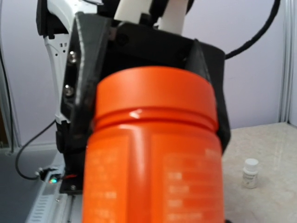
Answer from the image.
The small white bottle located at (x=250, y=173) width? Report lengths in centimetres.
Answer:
approximately 3.2 cm
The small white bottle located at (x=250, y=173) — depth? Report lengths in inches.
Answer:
approximately 18.6 in
